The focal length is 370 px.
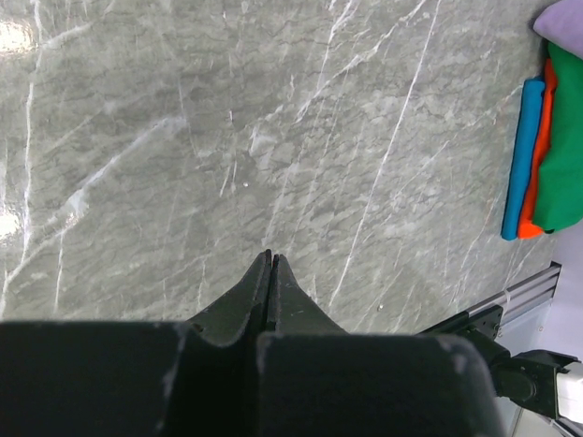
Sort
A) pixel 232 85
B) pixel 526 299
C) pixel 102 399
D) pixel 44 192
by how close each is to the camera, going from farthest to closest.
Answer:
pixel 526 299 → pixel 232 85 → pixel 44 192 → pixel 102 399

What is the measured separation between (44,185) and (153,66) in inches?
4.04

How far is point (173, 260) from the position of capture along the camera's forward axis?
0.287m

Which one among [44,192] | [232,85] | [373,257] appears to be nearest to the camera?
[44,192]

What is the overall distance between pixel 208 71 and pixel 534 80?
0.405 metres

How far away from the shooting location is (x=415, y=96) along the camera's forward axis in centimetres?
36.2

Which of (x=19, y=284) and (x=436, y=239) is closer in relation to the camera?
(x=19, y=284)

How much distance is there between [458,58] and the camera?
375 mm

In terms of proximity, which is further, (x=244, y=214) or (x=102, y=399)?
(x=244, y=214)

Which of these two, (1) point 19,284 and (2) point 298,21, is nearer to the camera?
(1) point 19,284

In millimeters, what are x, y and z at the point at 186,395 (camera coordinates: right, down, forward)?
(-12, 20, 40)

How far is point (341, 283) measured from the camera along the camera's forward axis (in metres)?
0.394

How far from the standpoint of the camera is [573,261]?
67.0cm

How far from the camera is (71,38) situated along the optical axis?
0.689ft

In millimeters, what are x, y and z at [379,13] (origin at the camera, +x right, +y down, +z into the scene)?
(75, -175, 310)

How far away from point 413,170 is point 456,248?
0.156 m

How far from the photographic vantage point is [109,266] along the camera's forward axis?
0.263 m

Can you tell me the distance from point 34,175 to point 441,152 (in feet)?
1.242

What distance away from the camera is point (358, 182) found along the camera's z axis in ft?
1.182

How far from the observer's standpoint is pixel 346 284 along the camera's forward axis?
0.399 meters

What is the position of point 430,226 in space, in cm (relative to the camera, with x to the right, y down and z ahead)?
(16.8, 1.0, 44.3)

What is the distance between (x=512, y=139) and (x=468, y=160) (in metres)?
0.088

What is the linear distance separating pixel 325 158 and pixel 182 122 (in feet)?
0.427
